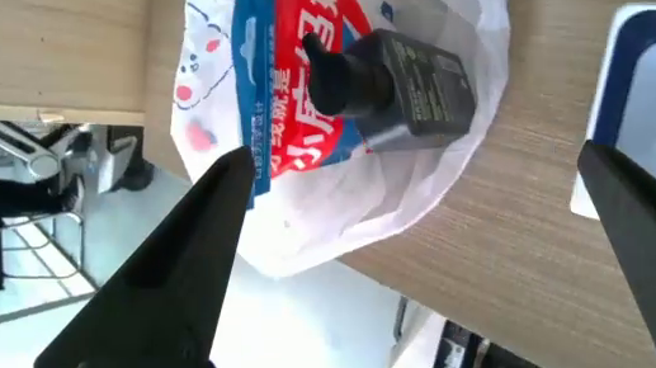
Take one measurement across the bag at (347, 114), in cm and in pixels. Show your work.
Actual span ≈ 23.2 cm
Edge pixels: (173, 114), (494, 114)
Apparent span = 494 - 173 = 321 px
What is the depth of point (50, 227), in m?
2.82
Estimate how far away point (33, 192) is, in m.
2.35
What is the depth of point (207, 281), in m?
0.09
